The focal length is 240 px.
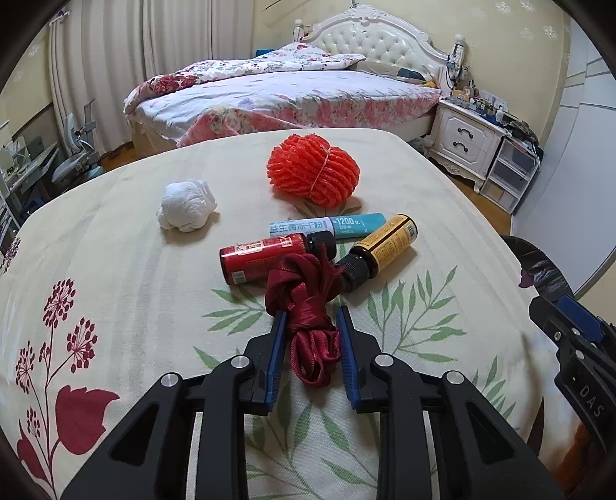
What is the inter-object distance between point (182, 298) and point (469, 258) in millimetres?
219

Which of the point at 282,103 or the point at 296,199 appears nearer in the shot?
the point at 296,199

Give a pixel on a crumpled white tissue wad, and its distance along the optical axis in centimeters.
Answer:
[187, 208], 15.8 centimeters

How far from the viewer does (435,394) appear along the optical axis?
0.062m

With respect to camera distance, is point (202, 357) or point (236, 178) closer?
point (202, 357)

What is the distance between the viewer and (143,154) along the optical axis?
4.676 ft

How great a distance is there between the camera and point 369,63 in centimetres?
140.5

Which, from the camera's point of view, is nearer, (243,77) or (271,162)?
(271,162)

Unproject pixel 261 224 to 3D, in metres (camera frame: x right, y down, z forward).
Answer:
(-0.039, -0.027, 0.183)

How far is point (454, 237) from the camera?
0.182 meters

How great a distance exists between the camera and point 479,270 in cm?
15.9

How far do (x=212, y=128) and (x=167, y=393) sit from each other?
48.0cm

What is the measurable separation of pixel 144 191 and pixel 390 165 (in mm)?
291

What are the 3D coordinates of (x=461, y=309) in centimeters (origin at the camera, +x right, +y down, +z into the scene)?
(10.4, 3.5, 13.7)

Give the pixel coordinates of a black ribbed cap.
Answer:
[354,272]

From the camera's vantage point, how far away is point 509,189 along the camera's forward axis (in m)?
1.241

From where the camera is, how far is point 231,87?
65.1 centimetres

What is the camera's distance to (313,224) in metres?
0.167

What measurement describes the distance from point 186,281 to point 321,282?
0.093 metres

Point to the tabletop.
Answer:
(116, 269)
